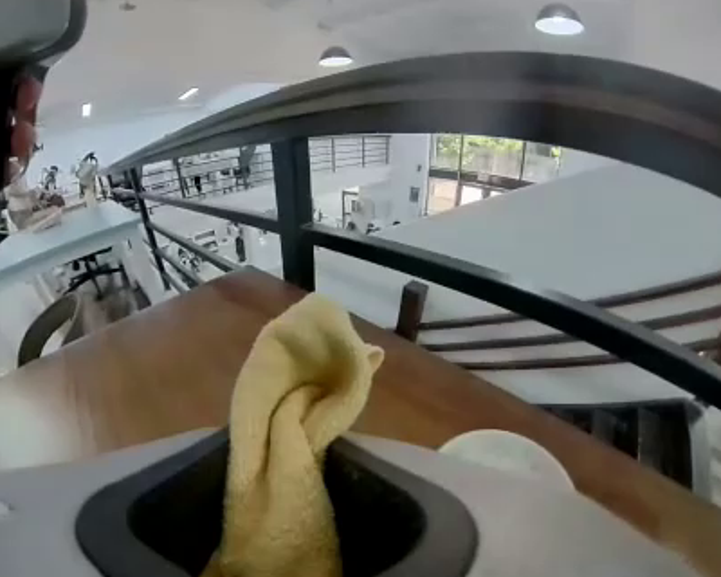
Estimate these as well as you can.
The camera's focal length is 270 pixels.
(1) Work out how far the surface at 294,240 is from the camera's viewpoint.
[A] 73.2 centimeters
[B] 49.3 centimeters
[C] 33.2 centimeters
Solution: B
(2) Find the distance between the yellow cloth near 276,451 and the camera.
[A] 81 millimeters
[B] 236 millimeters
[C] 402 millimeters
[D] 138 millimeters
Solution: A
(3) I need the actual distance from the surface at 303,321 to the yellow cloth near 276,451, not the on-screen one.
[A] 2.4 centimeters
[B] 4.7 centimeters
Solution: B
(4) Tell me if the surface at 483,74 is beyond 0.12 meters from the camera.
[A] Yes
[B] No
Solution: A
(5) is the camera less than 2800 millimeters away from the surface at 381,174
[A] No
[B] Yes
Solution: A
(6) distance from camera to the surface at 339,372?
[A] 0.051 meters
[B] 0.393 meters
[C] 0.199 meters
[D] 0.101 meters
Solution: D
